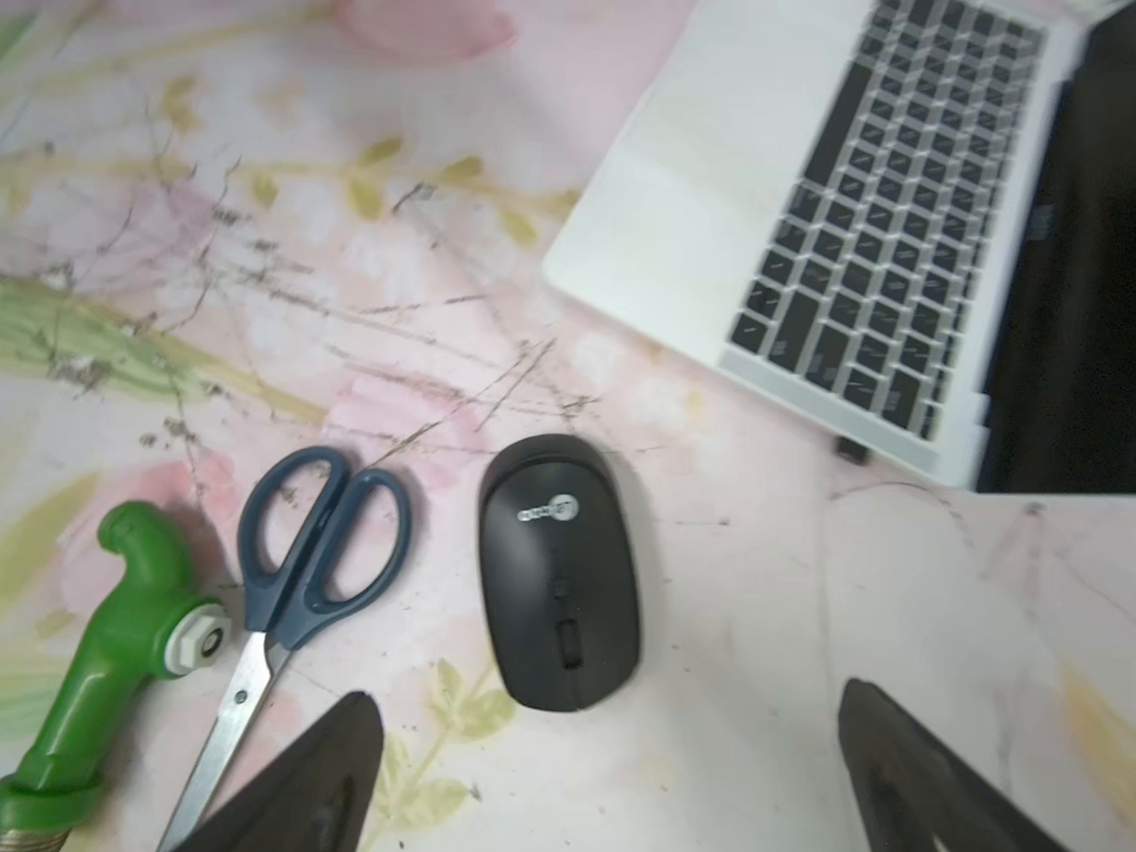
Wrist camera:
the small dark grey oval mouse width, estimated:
57 millimeters.
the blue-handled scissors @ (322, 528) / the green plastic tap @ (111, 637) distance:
70 millimeters.
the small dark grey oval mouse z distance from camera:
183 millimeters.
